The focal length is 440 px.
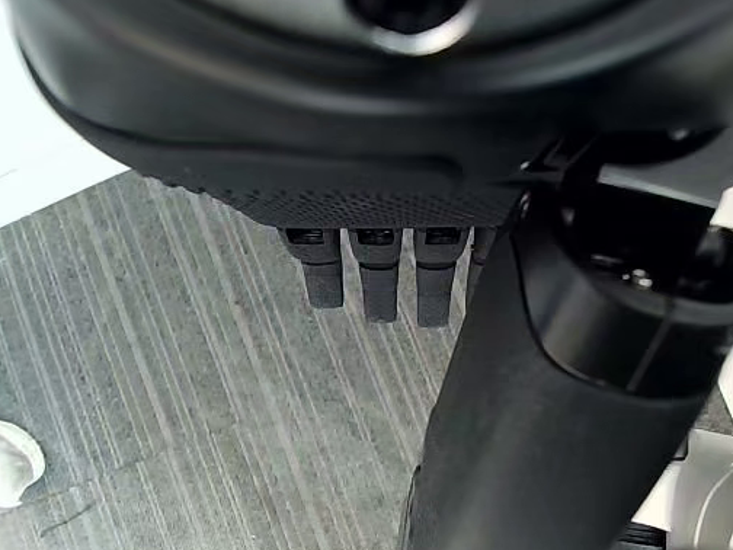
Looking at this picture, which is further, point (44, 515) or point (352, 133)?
point (44, 515)

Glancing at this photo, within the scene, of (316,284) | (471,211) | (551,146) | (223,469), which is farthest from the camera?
(223,469)

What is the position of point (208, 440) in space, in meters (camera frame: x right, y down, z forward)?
(-0.223, 0.236, 0.642)

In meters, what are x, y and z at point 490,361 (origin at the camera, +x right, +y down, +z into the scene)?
(0.019, 0.013, 0.065)

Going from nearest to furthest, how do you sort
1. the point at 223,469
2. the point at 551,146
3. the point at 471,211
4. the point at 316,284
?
the point at 551,146, the point at 471,211, the point at 316,284, the point at 223,469

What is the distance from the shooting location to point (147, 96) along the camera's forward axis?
0.056 meters

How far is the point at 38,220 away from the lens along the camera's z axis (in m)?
0.722

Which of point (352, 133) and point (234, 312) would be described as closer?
point (352, 133)

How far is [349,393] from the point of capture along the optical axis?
24.21 inches

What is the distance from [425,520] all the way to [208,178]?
0.245ft

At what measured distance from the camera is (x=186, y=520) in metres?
0.638

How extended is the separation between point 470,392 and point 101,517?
786mm

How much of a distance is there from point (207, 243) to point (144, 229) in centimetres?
9.7

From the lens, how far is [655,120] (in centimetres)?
4.8

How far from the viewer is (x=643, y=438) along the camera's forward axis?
55 millimetres

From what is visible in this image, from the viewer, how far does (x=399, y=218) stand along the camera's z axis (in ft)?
0.276

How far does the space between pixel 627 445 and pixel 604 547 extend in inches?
1.02

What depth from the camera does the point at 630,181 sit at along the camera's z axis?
0.166ft

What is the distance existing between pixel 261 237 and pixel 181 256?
0.121 metres

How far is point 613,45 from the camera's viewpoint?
4.2cm

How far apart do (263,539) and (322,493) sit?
105 millimetres

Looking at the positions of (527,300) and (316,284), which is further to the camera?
(316,284)

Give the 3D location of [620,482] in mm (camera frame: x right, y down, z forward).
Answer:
(37, 30, 59)
